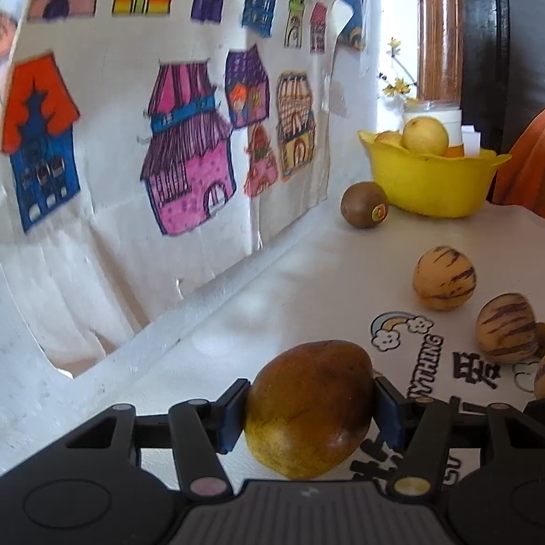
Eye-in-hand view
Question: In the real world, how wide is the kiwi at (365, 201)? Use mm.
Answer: Close to 57 millimetres.

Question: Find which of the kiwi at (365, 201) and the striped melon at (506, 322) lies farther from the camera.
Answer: the kiwi

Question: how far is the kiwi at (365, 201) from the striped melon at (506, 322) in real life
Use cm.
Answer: Roughly 24.1 centimetres in a straight line.

